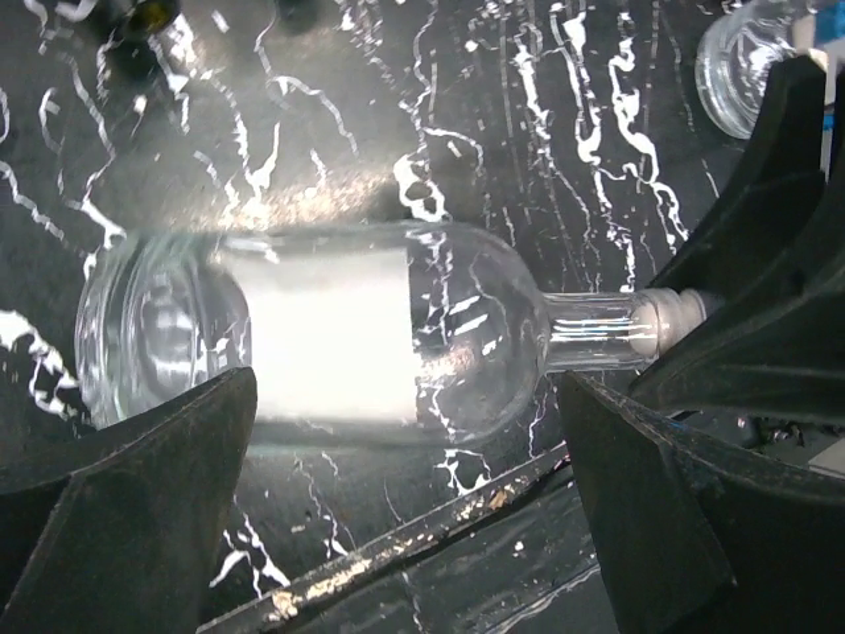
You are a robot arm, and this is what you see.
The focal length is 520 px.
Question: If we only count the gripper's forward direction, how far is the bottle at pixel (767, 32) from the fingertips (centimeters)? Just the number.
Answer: 29.6

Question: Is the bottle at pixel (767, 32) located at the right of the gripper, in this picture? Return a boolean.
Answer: True

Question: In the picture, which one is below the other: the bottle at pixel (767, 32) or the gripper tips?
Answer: The gripper tips

